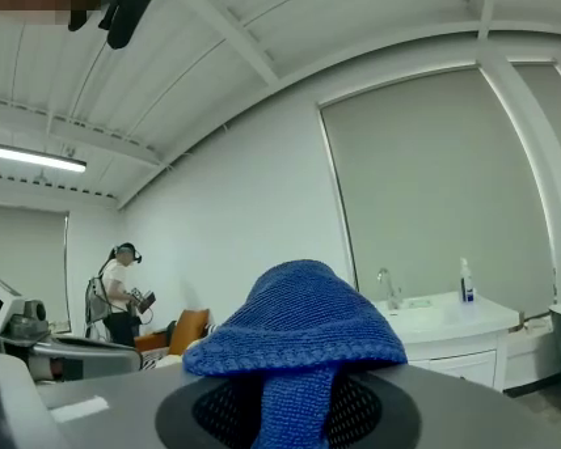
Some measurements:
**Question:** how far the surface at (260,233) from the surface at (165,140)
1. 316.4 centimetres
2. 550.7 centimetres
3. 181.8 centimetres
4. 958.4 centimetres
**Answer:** 3. 181.8 centimetres

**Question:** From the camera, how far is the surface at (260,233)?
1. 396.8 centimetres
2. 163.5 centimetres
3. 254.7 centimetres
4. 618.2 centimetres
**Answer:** 2. 163.5 centimetres

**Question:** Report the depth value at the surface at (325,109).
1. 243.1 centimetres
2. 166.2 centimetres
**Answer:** 2. 166.2 centimetres

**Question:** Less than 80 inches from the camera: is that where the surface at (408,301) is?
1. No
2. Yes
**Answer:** 2. Yes

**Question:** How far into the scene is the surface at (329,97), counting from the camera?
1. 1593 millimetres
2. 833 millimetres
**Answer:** 1. 1593 millimetres

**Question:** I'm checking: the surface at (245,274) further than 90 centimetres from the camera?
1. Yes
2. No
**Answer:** 1. Yes

